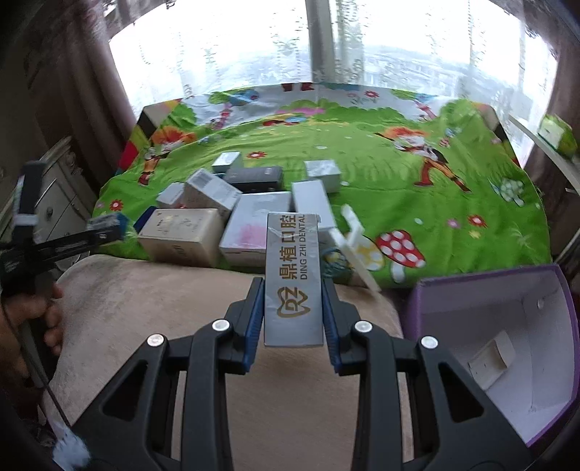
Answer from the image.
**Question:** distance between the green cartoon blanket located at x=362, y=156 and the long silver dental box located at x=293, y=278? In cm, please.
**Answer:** Estimated: 33.2 centimetres.

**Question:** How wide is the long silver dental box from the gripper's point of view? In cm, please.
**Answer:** Something like 2.9 centimetres.

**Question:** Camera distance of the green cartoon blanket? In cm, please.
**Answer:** It's 37.9 centimetres away.

